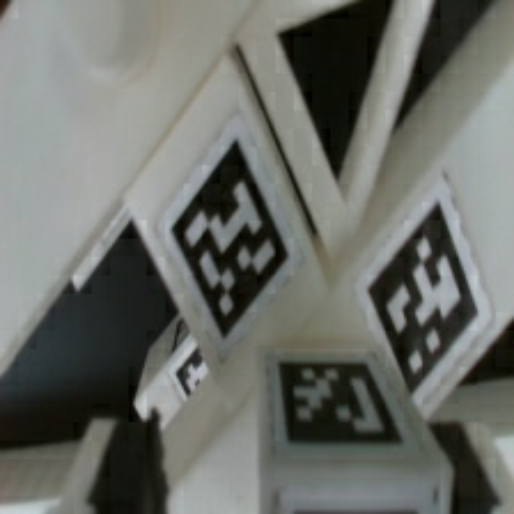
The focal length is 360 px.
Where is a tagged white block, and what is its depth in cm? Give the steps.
Pixel: (340, 432)
Edges: (260, 431), (427, 431)
Apparent size = 427 - 260 = 167 px
Actual size ≈ 2.8 cm
Distance from the camera = focal length * actual size / apparent size = 360 * 2.8 / 167 = 6.0 cm
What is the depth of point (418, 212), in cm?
8.7
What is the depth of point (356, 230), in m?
0.095
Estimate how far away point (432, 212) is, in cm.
8.7
